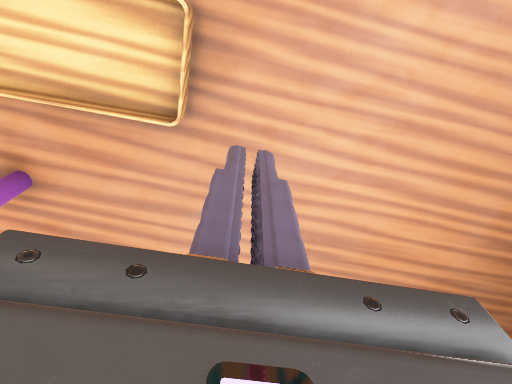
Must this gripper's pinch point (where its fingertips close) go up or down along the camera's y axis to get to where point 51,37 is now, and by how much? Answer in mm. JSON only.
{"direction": "up", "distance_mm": 99}

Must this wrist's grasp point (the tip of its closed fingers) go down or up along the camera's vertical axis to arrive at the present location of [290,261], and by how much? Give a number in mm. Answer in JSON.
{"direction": "down", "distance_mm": 43}

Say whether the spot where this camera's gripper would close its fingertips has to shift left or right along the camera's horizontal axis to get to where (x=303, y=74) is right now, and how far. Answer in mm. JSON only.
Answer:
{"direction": "right", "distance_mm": 44}

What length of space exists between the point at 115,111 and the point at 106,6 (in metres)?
0.075

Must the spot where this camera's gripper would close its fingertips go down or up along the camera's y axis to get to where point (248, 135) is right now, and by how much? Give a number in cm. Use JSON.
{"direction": "up", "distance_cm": 3.1}

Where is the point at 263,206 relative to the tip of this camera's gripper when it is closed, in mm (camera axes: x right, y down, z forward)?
(8, 26, -75)

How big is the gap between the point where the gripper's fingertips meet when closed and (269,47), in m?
0.100

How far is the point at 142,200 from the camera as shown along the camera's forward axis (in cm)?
29.6

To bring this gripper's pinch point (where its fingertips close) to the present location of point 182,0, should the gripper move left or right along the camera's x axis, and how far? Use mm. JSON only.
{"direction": "left", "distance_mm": 45}

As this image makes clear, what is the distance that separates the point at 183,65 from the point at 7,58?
5.69 inches

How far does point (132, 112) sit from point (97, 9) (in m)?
0.076

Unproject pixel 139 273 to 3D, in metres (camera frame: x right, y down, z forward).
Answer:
(-0.027, 0.019, 0.069)

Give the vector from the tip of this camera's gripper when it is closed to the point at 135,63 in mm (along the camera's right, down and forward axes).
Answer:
(-91, -83, 30)

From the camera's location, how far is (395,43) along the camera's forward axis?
23.5 cm

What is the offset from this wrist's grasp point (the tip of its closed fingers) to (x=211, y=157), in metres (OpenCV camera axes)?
(-0.036, -0.013, 0.069)

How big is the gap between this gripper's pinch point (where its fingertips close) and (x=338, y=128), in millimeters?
104

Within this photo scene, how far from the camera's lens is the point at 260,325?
0.208 feet

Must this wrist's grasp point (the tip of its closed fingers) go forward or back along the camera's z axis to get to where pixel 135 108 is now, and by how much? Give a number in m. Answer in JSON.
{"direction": "forward", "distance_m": 0.044}

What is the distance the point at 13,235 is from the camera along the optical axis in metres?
0.073

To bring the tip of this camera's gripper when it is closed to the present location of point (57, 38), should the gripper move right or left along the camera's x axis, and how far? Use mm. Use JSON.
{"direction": "left", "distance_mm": 148}
